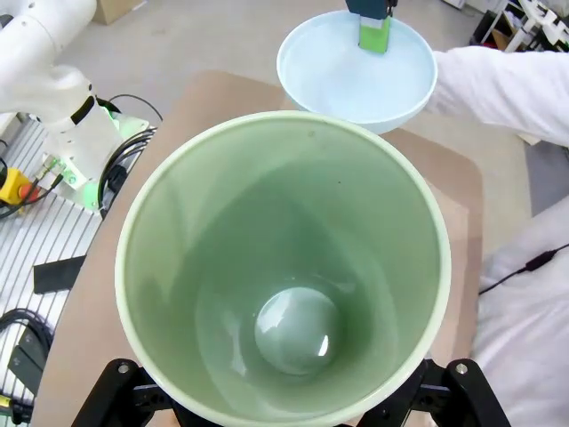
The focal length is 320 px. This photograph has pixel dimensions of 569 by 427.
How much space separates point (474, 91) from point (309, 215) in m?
0.35

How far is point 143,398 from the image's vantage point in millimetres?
85

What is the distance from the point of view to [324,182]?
0.377 feet

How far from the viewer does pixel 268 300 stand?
18.0cm

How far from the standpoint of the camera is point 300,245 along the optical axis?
0.15 meters

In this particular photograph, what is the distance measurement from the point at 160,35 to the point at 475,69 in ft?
6.94

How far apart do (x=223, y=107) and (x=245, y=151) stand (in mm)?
481

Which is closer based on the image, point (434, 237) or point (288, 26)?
point (434, 237)

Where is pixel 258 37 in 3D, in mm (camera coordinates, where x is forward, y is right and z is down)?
(1857, -180, -1203)

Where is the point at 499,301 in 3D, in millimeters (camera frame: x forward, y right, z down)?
(412, 328, 120)

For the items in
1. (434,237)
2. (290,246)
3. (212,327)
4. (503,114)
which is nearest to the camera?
(434,237)

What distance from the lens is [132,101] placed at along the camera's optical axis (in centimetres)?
156.6

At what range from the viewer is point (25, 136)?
24.81 inches

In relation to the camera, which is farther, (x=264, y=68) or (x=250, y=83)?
(x=264, y=68)

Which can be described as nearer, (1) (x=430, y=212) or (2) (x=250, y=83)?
(1) (x=430, y=212)

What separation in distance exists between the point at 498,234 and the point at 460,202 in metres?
1.37

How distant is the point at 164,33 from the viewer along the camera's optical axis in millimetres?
1808

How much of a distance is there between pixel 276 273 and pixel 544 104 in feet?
1.29

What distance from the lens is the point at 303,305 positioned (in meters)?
0.18

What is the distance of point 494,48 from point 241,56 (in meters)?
2.11

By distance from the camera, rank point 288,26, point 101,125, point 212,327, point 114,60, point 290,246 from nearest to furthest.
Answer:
point 212,327, point 290,246, point 101,125, point 114,60, point 288,26

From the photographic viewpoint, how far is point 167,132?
506 millimetres

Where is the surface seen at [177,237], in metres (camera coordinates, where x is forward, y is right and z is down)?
(0.106, -0.037, 0.005)
